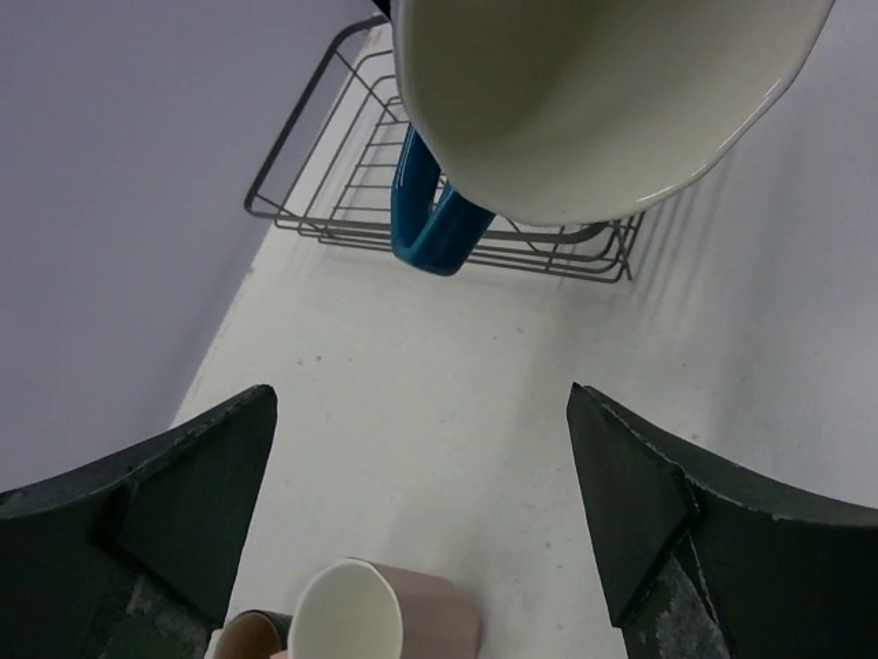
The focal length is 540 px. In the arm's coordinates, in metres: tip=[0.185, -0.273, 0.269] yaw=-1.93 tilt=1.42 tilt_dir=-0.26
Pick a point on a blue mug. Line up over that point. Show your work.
Blue mug: pixel (434, 236)
Where the gripper would land: (659, 551)
Gap right in the picture ≈ 0.024 m (measured in the arm's xy plane; from this camera angle, the point appears left of the landing spot)
Gap up in the picture ≈ 0.036 m
Picture right, in the arm's axes = (cos(yaw), sin(yaw)) = (cos(-1.93), sin(-1.93)) = (-0.352, -0.936)
Picture up, in the arm's axes = (-sin(yaw), cos(yaw)) = (0.936, -0.352)
Move = gap right × picture right + gap up × picture up = 0.024 × (-0.352, -0.936) + 0.036 × (0.936, -0.352) = (0.025, -0.035) m
Goal = tip + move = (0.185, -0.273) + (0.025, -0.035) = (0.210, -0.308) m
Distance to move = √(0.025² + (-0.035)²) = 0.043 m
Lined up before the move (within 0.02 m)? 0.043 ≥ 0.02, so no
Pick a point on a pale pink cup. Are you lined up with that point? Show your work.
Pale pink cup: pixel (361, 610)
Where the gripper would land: (659, 551)
Gap right in the picture ≈ -0.169 m
Gap up in the picture ≈ -0.030 m
Picture right, in the arm's axes = (cos(yaw), sin(yaw)) = (cos(-1.93), sin(-1.93)) = (-0.352, -0.936)
Picture up, in the arm's axes = (-sin(yaw), cos(yaw)) = (0.936, -0.352)
Move = gap right × picture right + gap up × picture up = -0.169 × (-0.352, -0.936) + (-0.030) × (0.936, -0.352) = (0.031, 0.169) m
Goal = tip + move = (0.185, -0.273) + (0.031, 0.169) = (0.216, -0.104) m
Distance to move = √(0.031² + 0.169²) = 0.172 m
Lined up (within 0.02 m)? 0.172 ≥ 0.02, so no
